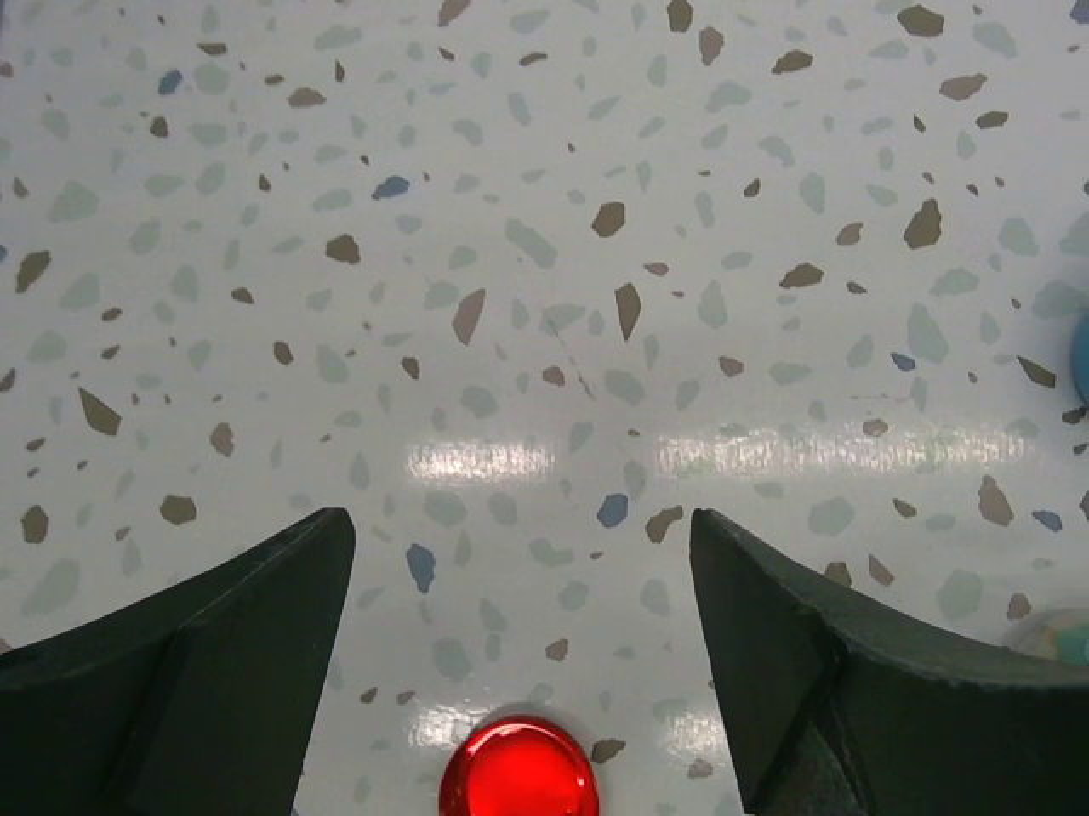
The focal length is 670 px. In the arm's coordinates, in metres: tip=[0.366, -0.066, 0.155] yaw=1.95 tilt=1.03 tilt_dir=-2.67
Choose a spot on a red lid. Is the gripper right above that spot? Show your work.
Red lid: at (519, 765)
Spot straight below the gripper: (579, 529)
Gap right in the image ≈ -0.023 m
Gap up in the image ≈ -0.094 m
Image right, in the arm's axes = (cos(yaw), sin(yaw)) = (cos(1.95), sin(1.95)) = (-0.370, 0.929)
Image up, in the arm's axes = (-sin(yaw), cos(yaw)) = (-0.929, -0.370)
Move = gap right * image right + gap up * image up = -0.023 * (-0.370, 0.929) + (-0.094) * (-0.929, -0.370) = (0.096, 0.013) m
Target = tip + move = (0.366, -0.066) + (0.096, 0.013) = (0.462, -0.053) m
Distance to move = sqrt(0.096^2 + 0.013^2) = 0.097 m
Lined up (within 0.02 m)? 0.097 >= 0.02, so no
